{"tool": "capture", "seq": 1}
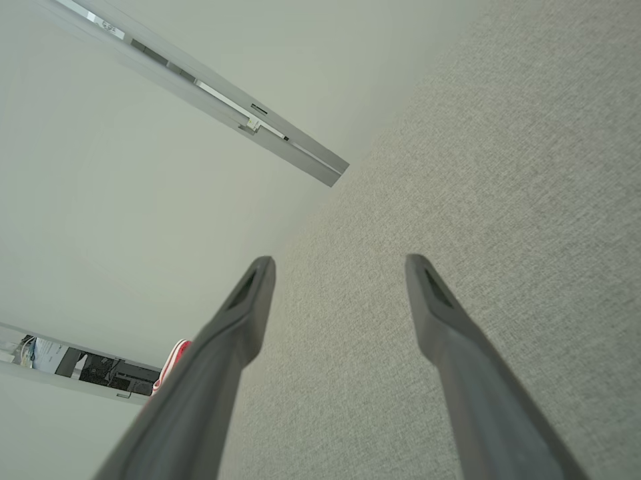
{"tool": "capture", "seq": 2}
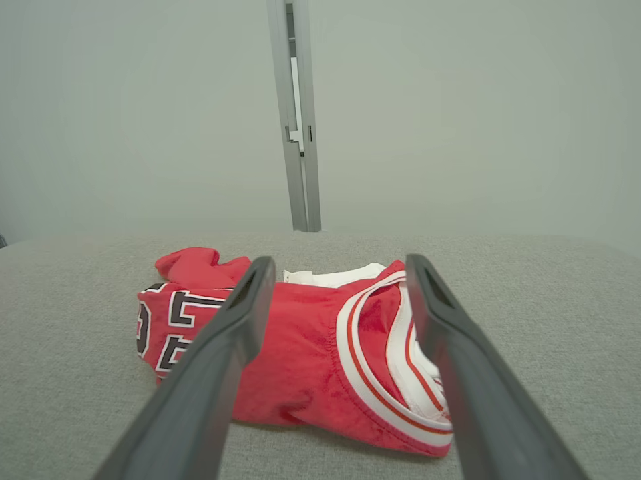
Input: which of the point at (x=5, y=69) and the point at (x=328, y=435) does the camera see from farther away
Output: point at (x=5, y=69)
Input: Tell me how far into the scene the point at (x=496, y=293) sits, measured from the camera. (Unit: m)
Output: 0.350
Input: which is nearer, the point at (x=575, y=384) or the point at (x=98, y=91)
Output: point at (x=575, y=384)
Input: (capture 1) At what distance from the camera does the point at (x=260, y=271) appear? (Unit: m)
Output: 0.101
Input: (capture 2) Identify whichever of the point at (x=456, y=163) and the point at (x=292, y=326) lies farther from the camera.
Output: point at (x=456, y=163)
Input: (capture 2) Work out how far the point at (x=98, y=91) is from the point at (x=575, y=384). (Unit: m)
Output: 1.034
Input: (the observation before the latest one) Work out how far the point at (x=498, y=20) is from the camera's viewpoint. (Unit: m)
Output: 0.294
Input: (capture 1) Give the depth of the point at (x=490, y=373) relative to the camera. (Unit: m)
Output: 0.066
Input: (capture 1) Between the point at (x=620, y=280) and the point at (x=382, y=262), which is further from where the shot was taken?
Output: point at (x=382, y=262)
